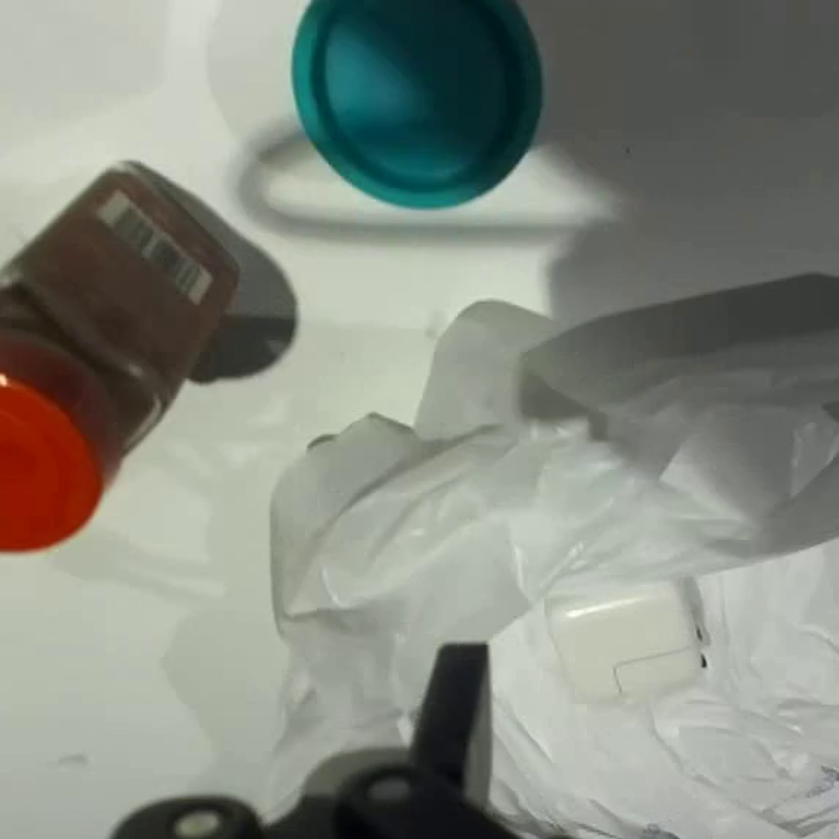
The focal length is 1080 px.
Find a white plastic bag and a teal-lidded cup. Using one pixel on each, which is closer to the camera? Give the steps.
White plastic bag: pixel (637, 449), depth ≈ 27.3 cm
Teal-lidded cup: pixel (415, 68), depth ≈ 22.0 cm
Depths: 22.0 < 27.3
Answer: teal-lidded cup
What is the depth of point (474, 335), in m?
0.31
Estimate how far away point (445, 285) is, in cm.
30.1
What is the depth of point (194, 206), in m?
0.28
